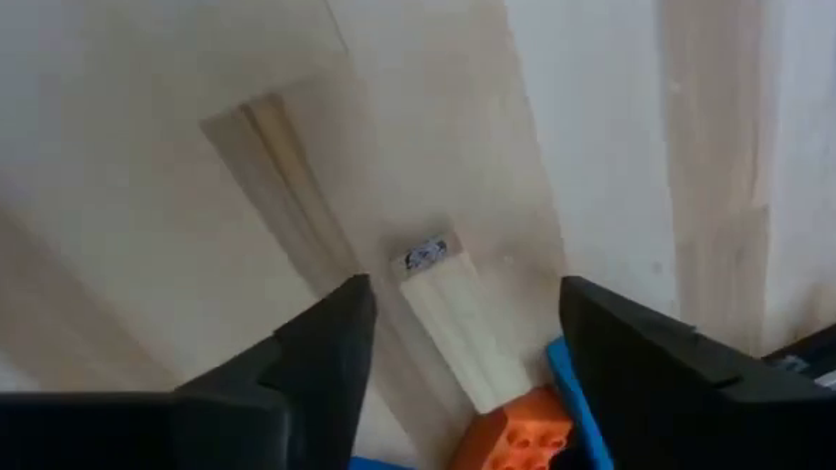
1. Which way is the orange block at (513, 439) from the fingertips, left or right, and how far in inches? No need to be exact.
right by 1in
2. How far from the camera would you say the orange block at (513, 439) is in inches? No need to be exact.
8in
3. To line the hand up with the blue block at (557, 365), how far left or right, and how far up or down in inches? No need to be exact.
right by 2in, down by 3in
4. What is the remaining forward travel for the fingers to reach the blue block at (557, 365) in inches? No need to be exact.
2in
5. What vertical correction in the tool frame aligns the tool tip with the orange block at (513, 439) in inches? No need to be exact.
down by 4in
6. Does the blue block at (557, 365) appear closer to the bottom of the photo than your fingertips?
yes
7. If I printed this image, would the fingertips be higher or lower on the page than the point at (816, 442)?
higher
